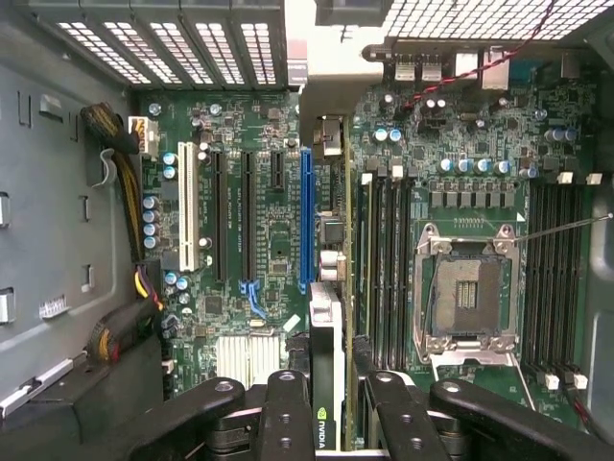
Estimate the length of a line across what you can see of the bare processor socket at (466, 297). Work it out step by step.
Actual size ≈ 8.3 cm
Edges: (466, 237), (466, 352)
Size in pixels = 352 - 237 = 115 px
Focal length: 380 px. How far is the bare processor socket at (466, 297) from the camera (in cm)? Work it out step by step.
Depth = focal length × actual size / size in pixels = 380 × 8.3 / 115 = 27.4 cm
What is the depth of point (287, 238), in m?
0.27
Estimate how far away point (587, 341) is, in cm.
27.4
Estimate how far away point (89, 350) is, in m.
0.20
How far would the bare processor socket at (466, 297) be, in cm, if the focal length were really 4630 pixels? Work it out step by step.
Depth = focal length × actual size / size in pixels = 4630 × 8.3 / 115 = 334.2 cm
